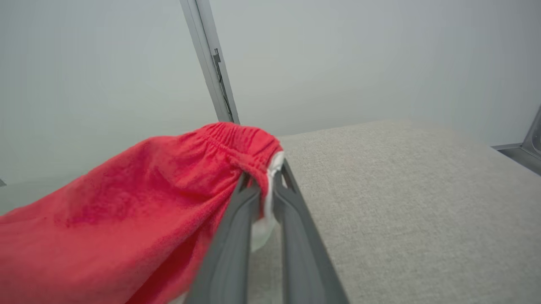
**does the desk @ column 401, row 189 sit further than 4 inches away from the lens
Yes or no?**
Yes.

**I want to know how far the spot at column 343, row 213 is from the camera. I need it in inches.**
8.0

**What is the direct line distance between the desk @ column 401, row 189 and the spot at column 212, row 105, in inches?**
21.0

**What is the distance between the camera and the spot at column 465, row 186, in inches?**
8.1

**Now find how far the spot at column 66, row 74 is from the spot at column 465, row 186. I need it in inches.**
34.8

